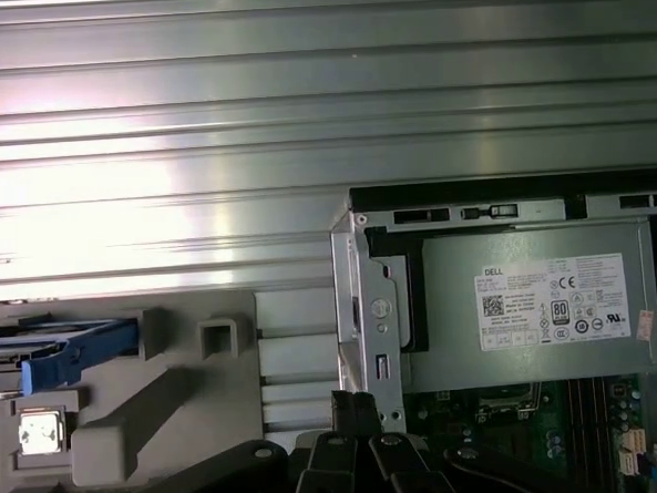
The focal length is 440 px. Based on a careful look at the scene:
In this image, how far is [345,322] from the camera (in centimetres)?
36.2

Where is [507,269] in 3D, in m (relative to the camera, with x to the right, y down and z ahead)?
(0.090, 0.012, 0.221)

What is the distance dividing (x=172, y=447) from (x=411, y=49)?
15.61 inches

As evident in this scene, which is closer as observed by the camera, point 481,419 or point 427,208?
point 427,208

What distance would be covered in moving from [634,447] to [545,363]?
0.715 feet

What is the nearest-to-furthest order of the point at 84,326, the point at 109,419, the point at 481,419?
1. the point at 109,419
2. the point at 84,326
3. the point at 481,419

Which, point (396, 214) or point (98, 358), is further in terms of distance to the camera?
point (98, 358)

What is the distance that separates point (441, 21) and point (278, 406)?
0.364 metres

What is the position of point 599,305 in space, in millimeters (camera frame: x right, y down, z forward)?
(137, 30, 223)

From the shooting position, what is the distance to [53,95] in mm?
371

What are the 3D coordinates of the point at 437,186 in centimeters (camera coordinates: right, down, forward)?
(5.2, -2.9, 21.1)

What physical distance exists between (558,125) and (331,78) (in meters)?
0.206

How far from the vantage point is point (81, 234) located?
0.367 metres

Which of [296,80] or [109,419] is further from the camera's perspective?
[296,80]

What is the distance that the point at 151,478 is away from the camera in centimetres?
35.2

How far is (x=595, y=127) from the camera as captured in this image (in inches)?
15.40

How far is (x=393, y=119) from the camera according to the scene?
0.382 metres

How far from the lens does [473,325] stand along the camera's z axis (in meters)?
0.219

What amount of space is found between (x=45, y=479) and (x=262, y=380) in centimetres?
19.0

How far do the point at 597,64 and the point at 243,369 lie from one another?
16.19 inches

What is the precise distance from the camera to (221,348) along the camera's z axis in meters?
0.350

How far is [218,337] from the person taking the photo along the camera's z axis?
345 millimetres

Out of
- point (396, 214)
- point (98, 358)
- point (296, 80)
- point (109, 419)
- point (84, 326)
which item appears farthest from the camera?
point (296, 80)
